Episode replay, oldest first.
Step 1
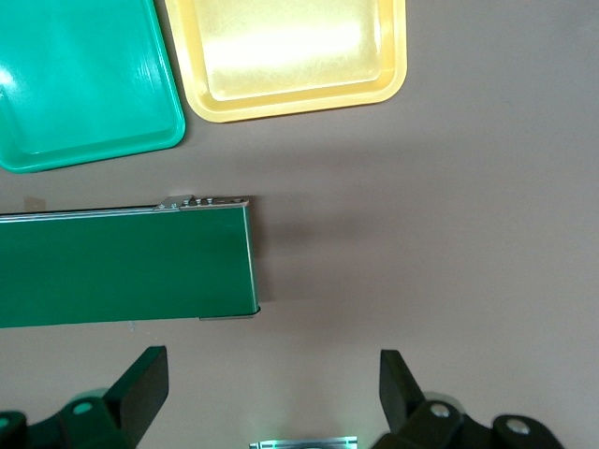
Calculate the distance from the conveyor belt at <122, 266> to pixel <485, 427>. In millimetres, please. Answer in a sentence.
It's about 451 millimeters.
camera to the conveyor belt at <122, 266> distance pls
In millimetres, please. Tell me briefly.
Around 457 millimeters.
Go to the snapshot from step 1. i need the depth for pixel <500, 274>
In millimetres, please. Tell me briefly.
About 547 millimeters from the camera.
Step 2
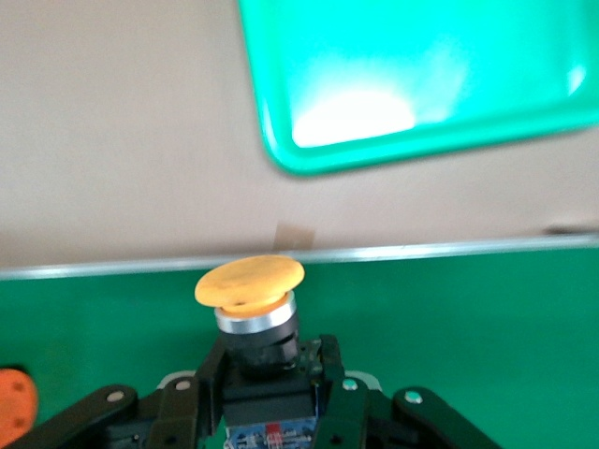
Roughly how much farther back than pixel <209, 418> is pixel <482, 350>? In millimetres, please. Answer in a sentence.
Pixel <482, 350> is farther by 84 millimeters.
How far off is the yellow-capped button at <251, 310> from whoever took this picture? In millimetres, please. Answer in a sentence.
I'd estimate 126 millimeters.
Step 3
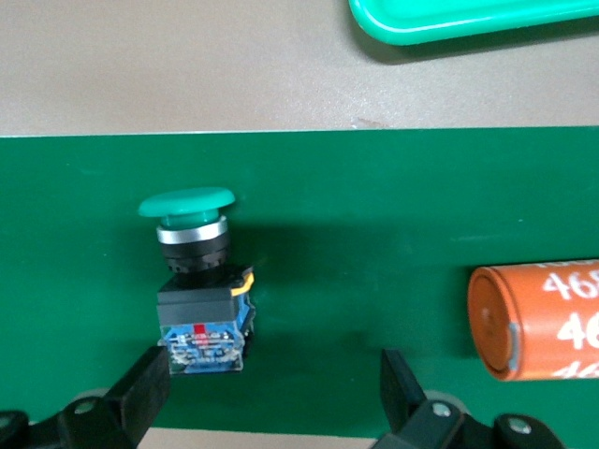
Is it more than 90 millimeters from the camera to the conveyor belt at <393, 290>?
Yes
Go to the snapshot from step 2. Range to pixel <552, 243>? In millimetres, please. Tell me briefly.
201 millimeters or so.
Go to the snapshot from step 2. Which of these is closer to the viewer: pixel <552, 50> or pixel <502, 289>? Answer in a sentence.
It looks like pixel <502, 289> is nearer.
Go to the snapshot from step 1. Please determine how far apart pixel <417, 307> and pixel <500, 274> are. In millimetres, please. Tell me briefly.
Straight line: 133 millimeters.
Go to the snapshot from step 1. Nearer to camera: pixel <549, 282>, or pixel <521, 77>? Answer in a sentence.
The nearer one is pixel <521, 77>.
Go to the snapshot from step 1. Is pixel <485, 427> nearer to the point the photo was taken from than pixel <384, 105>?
Yes
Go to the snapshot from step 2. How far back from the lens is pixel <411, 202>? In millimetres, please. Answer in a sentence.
Its depth is about 271 millimeters.
